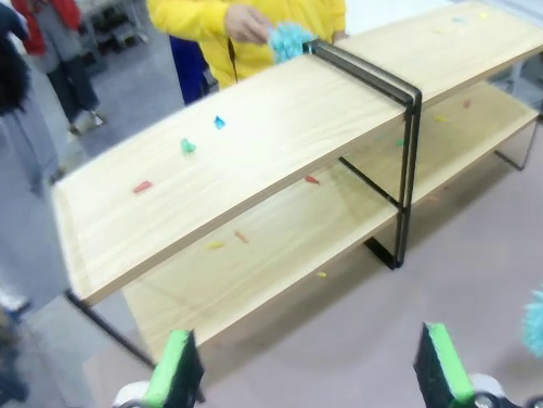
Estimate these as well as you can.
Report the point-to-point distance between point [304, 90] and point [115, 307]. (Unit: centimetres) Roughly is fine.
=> 114 cm
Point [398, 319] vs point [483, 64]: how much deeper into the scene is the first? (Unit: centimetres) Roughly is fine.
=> 14 cm
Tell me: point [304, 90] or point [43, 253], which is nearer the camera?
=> point [304, 90]
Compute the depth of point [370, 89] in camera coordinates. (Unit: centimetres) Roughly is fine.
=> 46 cm
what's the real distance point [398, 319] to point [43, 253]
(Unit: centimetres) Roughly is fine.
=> 203 cm
